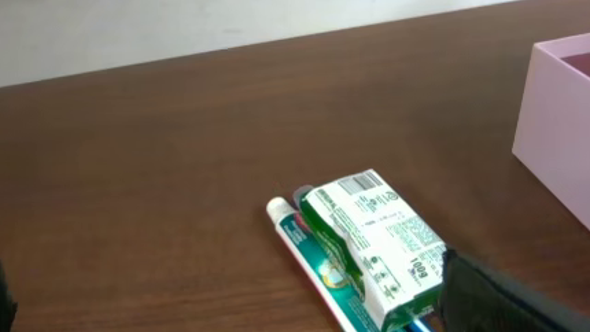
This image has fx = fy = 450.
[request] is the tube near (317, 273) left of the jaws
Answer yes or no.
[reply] No.
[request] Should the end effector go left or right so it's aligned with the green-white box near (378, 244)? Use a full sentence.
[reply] Compared with the jaws, the green-white box near (378, 244) is off to the right.
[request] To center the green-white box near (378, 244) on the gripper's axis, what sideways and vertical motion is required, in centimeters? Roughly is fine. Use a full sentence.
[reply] In the end effector's frame, pointing the fingers straight at the green-white box near (378, 244) calls for a shift of 8 centimeters to the right and 10 centimeters down.
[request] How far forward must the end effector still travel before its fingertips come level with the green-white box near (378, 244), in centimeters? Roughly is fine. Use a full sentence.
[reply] The approach depth from the fingertips to the green-white box near (378, 244) is about 12 centimeters.
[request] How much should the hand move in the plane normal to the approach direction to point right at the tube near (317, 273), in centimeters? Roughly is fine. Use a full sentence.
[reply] Aligning the claw with the tube near (317, 273) in the tool frame takes 5 centimeters to the right and 13 centimeters down.
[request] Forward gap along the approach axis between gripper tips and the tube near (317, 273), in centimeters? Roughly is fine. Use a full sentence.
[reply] The approach-axis offset between the TCP and the tube near (317, 273) is 13 centimeters.
